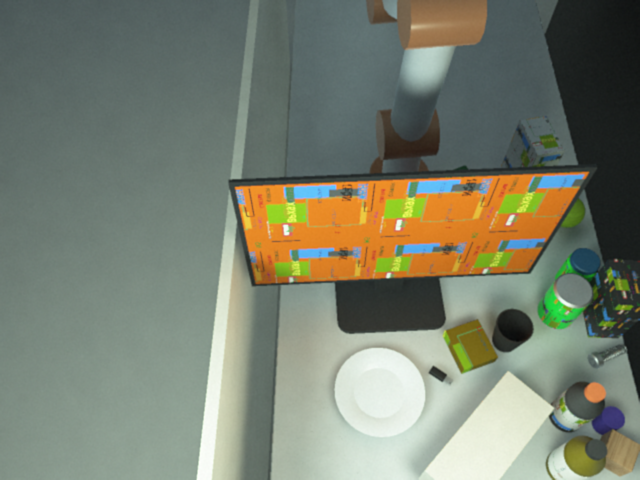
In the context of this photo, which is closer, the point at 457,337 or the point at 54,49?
the point at 457,337

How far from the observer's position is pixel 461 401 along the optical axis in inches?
45.01

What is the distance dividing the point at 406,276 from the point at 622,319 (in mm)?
406

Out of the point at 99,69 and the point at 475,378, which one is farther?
the point at 99,69

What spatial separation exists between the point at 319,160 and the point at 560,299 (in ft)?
2.050

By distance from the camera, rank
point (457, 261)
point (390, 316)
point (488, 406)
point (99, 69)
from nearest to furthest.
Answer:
point (488, 406) → point (457, 261) → point (390, 316) → point (99, 69)

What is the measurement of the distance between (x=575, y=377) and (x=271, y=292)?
89.1 cm

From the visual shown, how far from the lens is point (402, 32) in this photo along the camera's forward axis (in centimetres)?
95.2

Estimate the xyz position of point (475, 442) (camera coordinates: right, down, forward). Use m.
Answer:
(0.263, 0.343, 1.022)

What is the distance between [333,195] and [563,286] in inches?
20.16

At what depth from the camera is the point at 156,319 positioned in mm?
1966

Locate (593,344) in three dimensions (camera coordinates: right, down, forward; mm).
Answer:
(544, 208, 1200)

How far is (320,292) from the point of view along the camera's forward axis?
1262mm

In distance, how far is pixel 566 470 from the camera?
1.004 m

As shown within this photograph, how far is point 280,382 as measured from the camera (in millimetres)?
1164

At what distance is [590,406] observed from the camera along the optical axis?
101.2cm

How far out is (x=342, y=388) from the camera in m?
1.145
